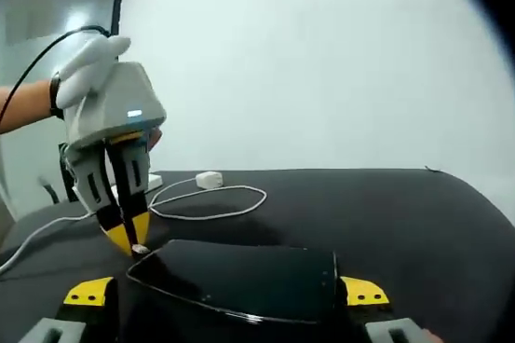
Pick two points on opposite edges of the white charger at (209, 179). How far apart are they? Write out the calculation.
True size ≈ 5.7 cm
Opposite edges: (196, 182), (222, 177)
Size in the image = sqrt((222 - 196)^2 + (182 - 177)^2) = 26 px
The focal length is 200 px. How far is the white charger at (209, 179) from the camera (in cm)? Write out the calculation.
Depth = focal length * true size / size in the image = 200 * 5.7 / 26 = 43.8 cm
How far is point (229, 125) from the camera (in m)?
0.584
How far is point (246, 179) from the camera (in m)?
0.464
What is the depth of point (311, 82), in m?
0.400
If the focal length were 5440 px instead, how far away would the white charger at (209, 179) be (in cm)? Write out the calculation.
Depth = focal length * true size / size in the image = 5440 * 5.7 / 26 = 1192.6 cm
